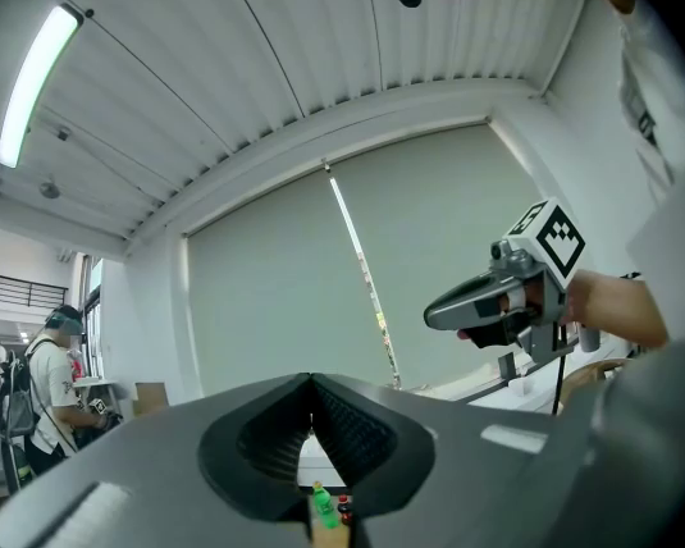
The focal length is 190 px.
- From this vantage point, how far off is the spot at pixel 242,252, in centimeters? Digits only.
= 159
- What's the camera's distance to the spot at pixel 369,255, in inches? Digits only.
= 56
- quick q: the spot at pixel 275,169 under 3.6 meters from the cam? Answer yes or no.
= yes
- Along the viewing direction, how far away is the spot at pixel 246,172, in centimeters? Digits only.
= 155
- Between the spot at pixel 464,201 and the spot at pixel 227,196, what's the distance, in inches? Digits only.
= 81
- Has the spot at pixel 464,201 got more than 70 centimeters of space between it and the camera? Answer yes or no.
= yes
